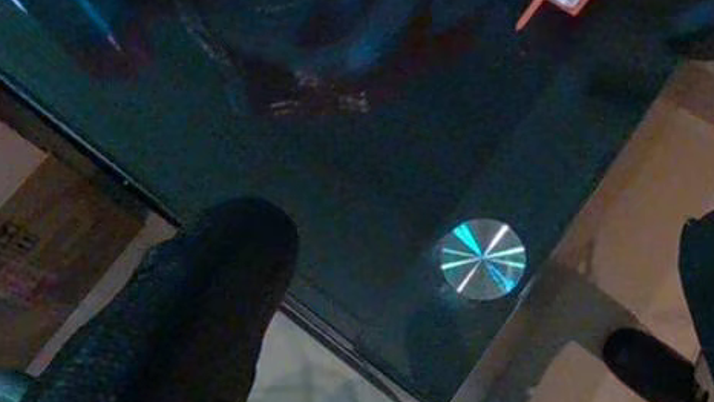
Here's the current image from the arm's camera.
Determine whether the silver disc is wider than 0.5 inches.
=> yes
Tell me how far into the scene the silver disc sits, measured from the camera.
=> approximately 8.2 inches
